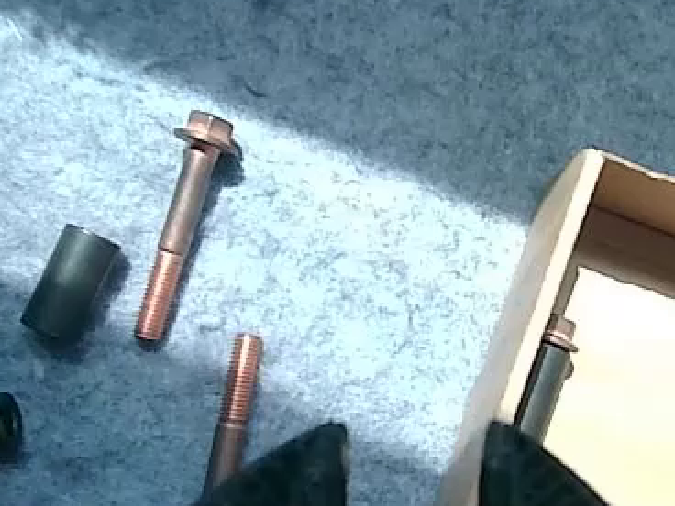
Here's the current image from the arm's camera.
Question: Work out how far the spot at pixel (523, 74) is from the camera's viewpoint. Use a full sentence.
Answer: The image puts the spot at pixel (523, 74) at a depth of 28 centimetres.

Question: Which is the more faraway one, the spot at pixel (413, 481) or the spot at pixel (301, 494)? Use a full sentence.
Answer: Out of the spot at pixel (413, 481) and the spot at pixel (301, 494), the one further from the camera is the spot at pixel (413, 481).

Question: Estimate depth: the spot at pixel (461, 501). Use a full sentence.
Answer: The spot at pixel (461, 501) lies at roughly 22 centimetres from the camera.

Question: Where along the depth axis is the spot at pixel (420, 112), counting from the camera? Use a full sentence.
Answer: From where the picture was taken, the spot at pixel (420, 112) is about 28 centimetres away.

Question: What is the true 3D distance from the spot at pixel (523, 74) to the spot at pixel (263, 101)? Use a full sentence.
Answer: The estimated distance from the spot at pixel (263, 101) to the spot at pixel (523, 74) is 9 centimetres.

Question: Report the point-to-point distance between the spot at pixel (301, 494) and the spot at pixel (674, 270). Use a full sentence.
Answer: Taking depth into account, the spot at pixel (301, 494) and the spot at pixel (674, 270) are 20 centimetres apart.

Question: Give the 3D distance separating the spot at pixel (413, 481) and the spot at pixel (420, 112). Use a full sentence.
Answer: The segment joining the spot at pixel (413, 481) and the spot at pixel (420, 112) has a length of 12 centimetres.

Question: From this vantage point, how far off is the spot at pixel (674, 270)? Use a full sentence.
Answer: The distance from the camera to the spot at pixel (674, 270) comes out to 27 centimetres.

